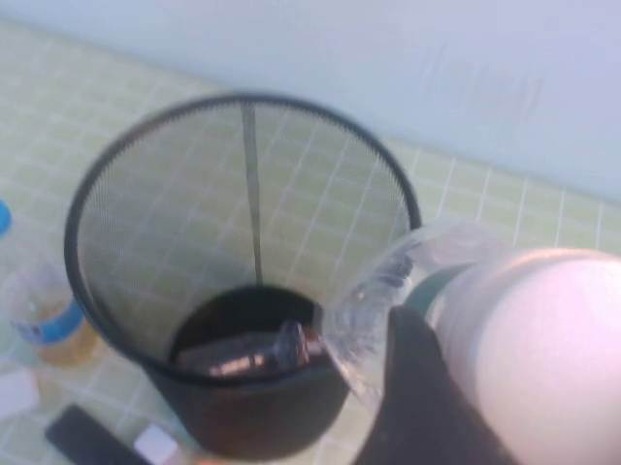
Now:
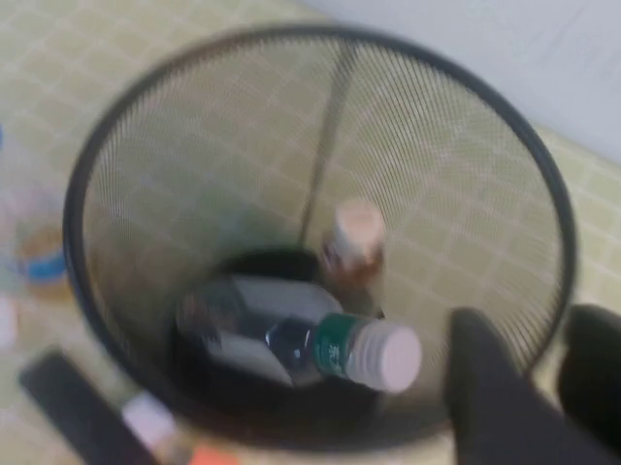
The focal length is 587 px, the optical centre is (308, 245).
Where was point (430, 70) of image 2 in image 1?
[311, 114]
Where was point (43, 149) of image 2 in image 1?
[38, 249]
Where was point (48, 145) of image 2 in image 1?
[42, 245]
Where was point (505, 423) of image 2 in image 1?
on the gripper
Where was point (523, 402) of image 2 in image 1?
on the gripper
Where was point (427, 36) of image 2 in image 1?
[338, 98]
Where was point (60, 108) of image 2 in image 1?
[48, 214]
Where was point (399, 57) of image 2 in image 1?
[287, 109]
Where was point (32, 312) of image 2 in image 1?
[48, 380]
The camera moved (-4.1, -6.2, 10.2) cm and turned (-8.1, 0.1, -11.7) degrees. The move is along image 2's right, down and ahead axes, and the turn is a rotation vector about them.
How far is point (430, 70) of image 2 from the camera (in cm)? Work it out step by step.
Match in image 1: (311, 114)
Lens distortion: small
Without the rotation = (311, 114) rotated by (8.1, -0.1, 11.7) degrees = (346, 27)
Disparity in x = 346 - 430 = -84 px
Pixels from centre = 346 - 308 = 38 px
Depth = (focal length * move right - pixels from centre * move ahead) / disparity = (587 * (-4.1) - 38 * 10.2) / (-84) = (-2406.7 - 387.6) / (-84) = -2794.3 / (-84) = 33.3 cm
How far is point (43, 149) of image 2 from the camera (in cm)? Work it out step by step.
Match in image 1: (38, 249)
Lens distortion: small
Without the rotation = (38, 249) rotated by (8.1, -0.1, 11.7) degrees = (46, 110)
Disparity in y = 110 - 149 = -39 px
Pixels from centre = 110 - 245 = -135 px
Depth = (focal length * move down - pixels from centre * move ahead) / disparity = (587 * (-6.2) - (-135) * 10.2) / (-39) = (-3639.4 - (-1377)) / (-39) = -2262.4 / (-39) = 58.0 cm
